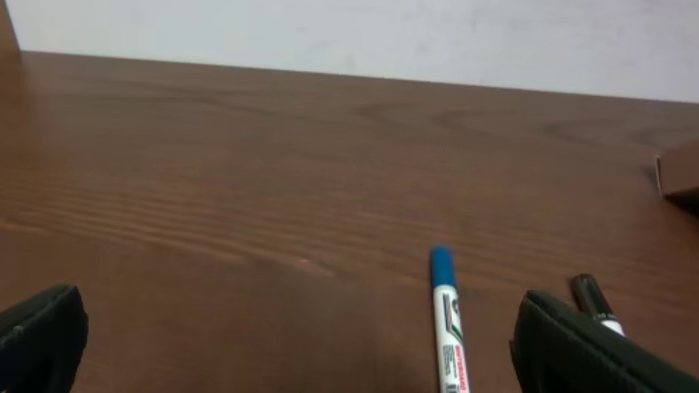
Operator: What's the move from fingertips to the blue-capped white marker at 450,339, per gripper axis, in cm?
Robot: right 8.8, down 14.1, forward 11.7
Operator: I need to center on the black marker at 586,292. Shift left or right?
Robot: right
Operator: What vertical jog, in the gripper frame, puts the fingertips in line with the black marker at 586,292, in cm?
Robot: down 14.3
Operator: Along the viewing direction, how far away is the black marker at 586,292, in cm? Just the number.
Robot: 29.9
